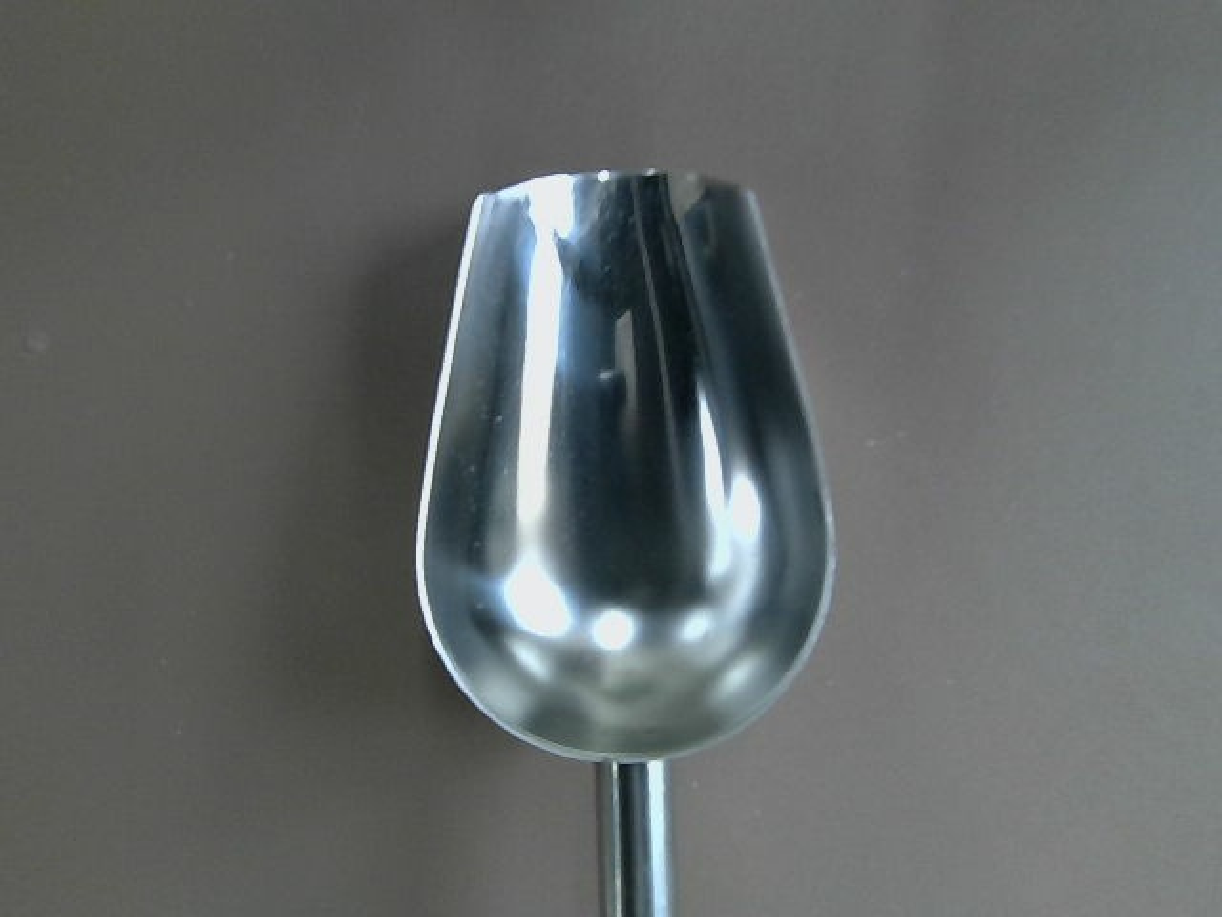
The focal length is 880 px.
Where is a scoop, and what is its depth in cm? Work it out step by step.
Location: (625, 553)
Edge pixels: (419, 543), (831, 543)
Size in the image = 831 - 419 = 412 px
Actual size ≈ 11.3 cm
Depth = focal length * actual size / size in the image = 880 * 11.3 / 412 = 24.1 cm
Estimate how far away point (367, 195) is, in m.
0.27
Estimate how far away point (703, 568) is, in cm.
22.2
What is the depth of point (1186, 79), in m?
0.27
